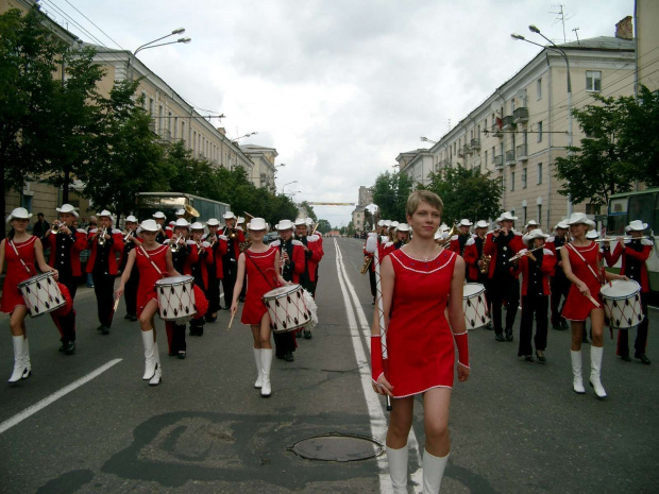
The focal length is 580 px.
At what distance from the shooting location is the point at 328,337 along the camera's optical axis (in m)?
10.0

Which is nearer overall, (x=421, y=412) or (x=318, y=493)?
(x=318, y=493)

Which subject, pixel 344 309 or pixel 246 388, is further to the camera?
pixel 344 309

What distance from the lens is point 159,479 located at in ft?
13.4

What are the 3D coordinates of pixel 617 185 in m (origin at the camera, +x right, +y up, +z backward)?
(13.68, 2.93, -27.55)

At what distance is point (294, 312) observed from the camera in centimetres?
625

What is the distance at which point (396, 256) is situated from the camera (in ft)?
11.2

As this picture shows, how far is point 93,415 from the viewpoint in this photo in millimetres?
5480

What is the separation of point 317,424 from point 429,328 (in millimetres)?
2332

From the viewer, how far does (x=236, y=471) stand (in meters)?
4.25

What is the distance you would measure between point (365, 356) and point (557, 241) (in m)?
4.42

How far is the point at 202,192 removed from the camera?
38.3m

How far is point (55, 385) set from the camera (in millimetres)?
6609

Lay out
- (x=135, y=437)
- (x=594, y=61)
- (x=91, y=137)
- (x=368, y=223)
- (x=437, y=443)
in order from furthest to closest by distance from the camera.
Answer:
(x=594, y=61)
(x=91, y=137)
(x=368, y=223)
(x=135, y=437)
(x=437, y=443)

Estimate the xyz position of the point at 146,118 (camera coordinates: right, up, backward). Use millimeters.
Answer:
(-7568, 5308, -23891)

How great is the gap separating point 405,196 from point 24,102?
66039 mm

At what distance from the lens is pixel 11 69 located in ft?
46.0

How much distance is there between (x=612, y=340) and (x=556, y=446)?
5661 mm

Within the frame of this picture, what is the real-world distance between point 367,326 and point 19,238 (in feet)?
20.7

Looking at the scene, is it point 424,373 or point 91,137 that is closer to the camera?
point 424,373

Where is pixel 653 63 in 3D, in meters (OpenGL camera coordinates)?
(16.51, 9.38, -29.53)

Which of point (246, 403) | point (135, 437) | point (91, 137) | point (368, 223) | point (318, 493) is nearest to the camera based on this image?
point (318, 493)

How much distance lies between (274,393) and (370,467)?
7.31 ft
